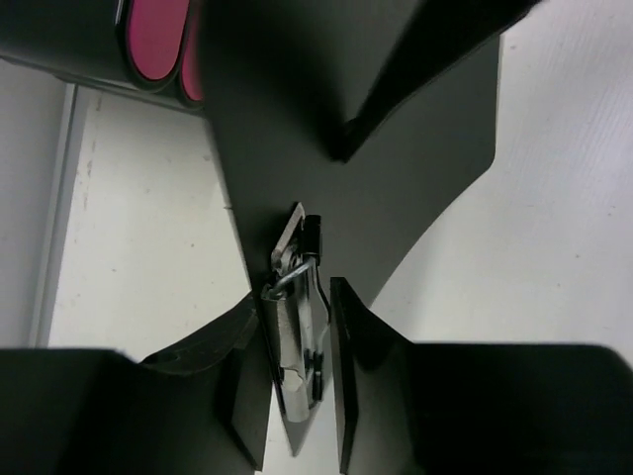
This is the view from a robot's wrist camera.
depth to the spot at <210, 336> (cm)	9
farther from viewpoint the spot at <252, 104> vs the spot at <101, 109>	spot at <101, 109>
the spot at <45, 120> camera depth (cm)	46
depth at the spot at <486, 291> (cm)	37
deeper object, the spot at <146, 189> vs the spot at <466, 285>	spot at <146, 189>
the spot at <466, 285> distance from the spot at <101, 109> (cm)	44
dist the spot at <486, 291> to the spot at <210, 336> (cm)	34
